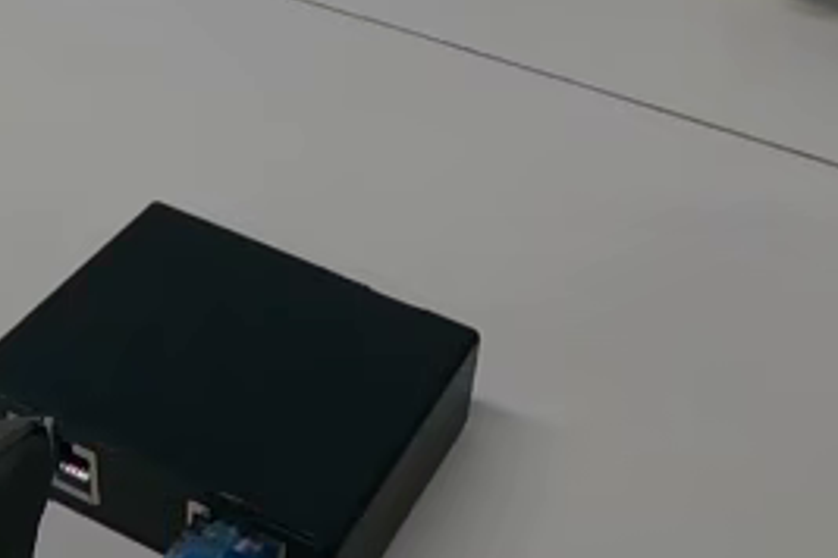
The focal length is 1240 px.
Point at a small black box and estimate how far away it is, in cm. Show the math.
Location: (214, 374)
Endpoints: (39, 305), (419, 492)
Apparent size = √((419 − 39)² + (492 − 305)²) = 424 px
Real size ≈ 5.9 cm
Depth = focal length × real size ÷ apparent size = 1240 × 5.9 ÷ 424 = 17.3 cm
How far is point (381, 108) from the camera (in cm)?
25.6
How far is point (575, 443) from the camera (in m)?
0.187
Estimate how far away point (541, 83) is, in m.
0.272
